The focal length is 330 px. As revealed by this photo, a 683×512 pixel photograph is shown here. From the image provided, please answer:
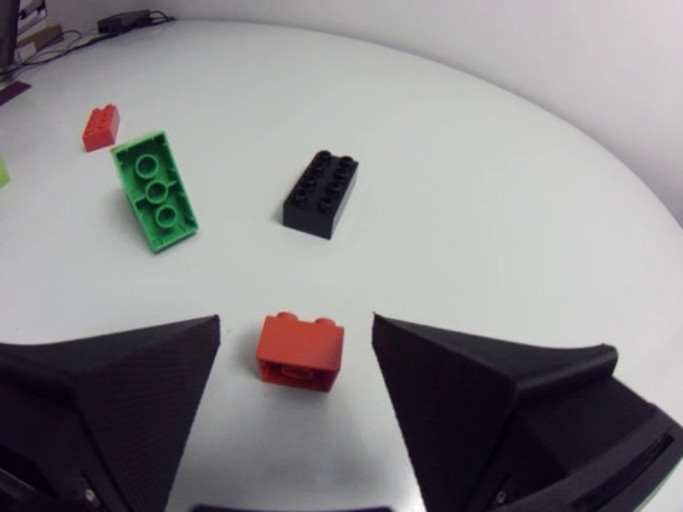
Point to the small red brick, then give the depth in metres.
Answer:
(299, 350), 0.117 metres

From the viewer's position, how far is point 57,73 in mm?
429

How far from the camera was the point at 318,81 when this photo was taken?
1.210 feet

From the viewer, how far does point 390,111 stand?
330mm

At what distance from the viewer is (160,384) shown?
6.2 cm

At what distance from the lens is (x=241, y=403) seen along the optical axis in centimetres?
12.8

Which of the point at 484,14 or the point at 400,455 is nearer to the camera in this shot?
the point at 400,455

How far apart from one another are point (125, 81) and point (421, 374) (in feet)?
1.72

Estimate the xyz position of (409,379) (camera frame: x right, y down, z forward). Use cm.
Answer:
(1.9, 3.4, 8.4)

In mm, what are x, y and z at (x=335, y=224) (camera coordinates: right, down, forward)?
(-4, -19, 193)

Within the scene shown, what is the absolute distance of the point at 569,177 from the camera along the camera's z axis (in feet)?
1.01

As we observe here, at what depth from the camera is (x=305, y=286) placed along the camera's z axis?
0.17 metres

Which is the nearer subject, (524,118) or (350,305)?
(350,305)

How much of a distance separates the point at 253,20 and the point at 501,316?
86.3 cm

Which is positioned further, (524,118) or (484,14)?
(484,14)

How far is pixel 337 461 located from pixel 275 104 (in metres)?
0.32

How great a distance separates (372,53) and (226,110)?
0.34 m

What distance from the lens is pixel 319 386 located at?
0.13 m
